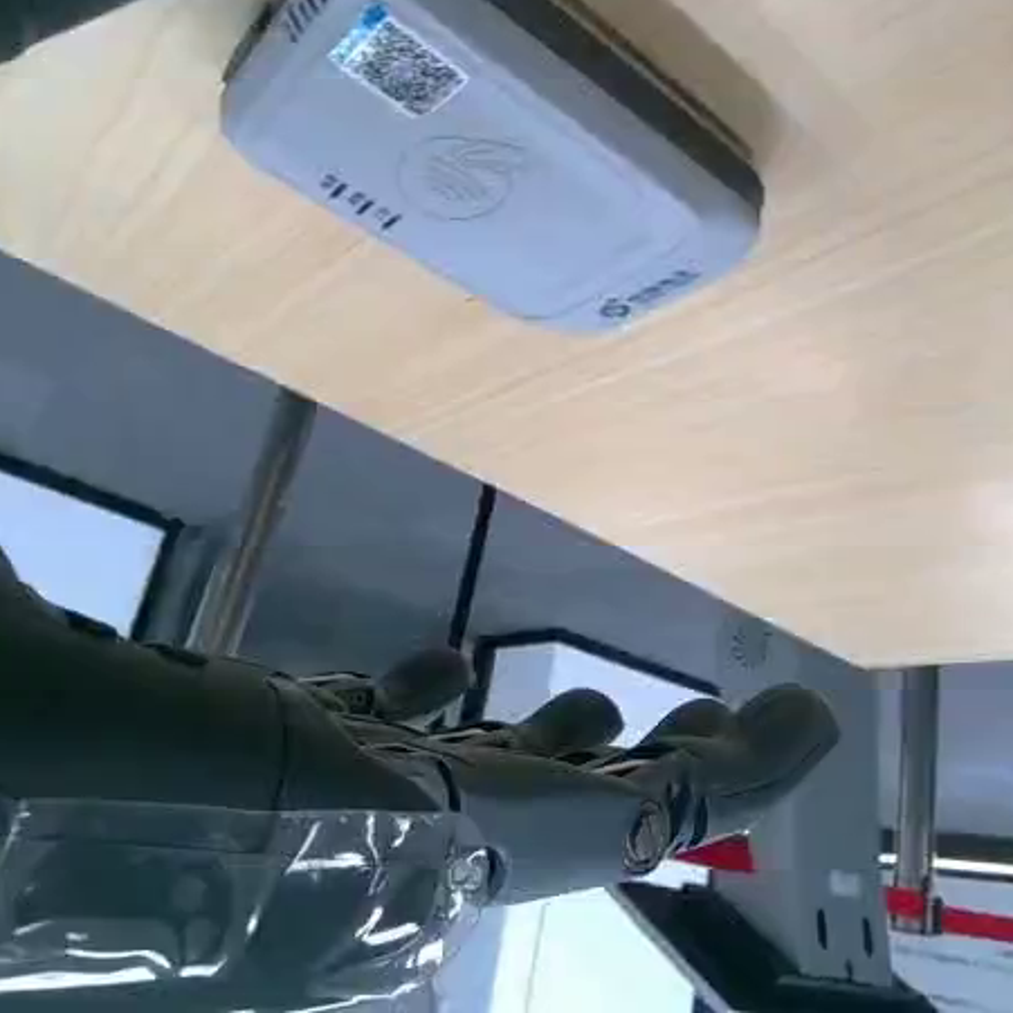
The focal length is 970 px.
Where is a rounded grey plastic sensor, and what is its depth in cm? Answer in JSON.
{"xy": [443, 104], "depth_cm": 21.6}
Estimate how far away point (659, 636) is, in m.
3.670
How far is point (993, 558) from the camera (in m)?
0.483
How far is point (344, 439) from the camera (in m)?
2.519
